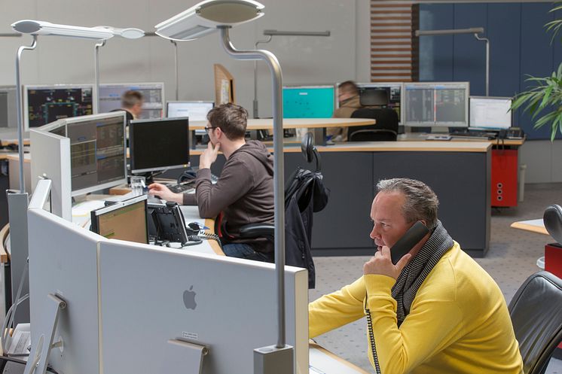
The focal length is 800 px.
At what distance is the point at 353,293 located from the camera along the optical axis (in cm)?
225

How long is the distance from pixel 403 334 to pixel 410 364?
0.25 ft

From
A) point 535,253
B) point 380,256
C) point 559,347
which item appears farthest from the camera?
point 535,253

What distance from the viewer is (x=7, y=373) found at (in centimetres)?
272

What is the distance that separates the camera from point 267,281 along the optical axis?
128 centimetres

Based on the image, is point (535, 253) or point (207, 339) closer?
point (207, 339)

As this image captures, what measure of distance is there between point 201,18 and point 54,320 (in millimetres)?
715

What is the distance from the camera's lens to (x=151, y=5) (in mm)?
8664

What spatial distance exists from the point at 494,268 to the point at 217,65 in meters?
2.72

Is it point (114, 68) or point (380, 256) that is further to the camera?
point (114, 68)

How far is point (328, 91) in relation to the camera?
7.61m

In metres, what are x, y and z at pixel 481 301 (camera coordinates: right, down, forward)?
(0.50, 0.28, 1.98)

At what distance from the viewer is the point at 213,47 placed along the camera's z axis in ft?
28.7

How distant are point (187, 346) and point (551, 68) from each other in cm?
824

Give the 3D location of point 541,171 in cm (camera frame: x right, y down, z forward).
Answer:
(301, -18, 920)

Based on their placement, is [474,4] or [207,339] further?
[474,4]

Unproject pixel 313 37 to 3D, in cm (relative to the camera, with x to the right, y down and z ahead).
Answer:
(36, -167, 884)

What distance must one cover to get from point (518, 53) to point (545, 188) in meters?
1.57

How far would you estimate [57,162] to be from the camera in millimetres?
2773

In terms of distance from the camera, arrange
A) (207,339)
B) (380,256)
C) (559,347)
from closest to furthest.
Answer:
1. (207,339)
2. (380,256)
3. (559,347)

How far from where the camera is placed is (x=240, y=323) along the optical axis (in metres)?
1.32

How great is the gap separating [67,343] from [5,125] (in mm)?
6032

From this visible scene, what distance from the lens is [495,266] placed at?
554 cm
